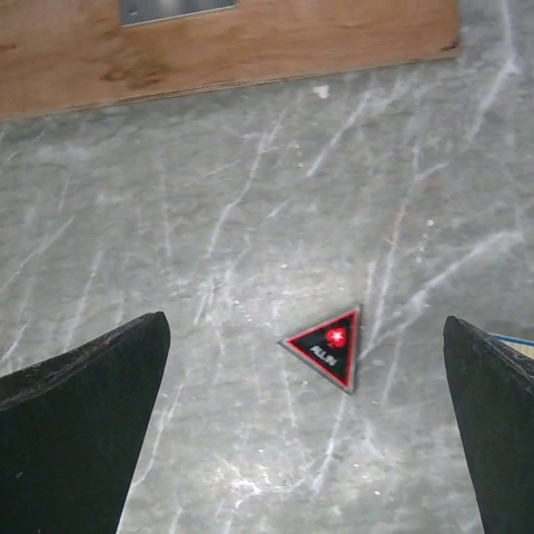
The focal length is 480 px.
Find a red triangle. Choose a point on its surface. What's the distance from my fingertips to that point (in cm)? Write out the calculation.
Where the fingertips would meet: pixel (303, 326), depth ≈ 14.9 cm
Red triangle: pixel (323, 345), depth ≈ 36.7 cm
Forward = object depth - fingertip depth = 36.7 - 14.9 = 21.8 cm
Right of the fingertips ≈ 0.6 cm
Down from the fingertips ≈ 4.0 cm
Total distance = √(forward² + right² + down²) = √(21.8² + 0.6² + 4.0²) = 22.2 cm
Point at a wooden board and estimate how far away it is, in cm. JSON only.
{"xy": [41, 56], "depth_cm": 40.3}
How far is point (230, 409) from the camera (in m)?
0.38
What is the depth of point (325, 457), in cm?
37.0
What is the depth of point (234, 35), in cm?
38.4
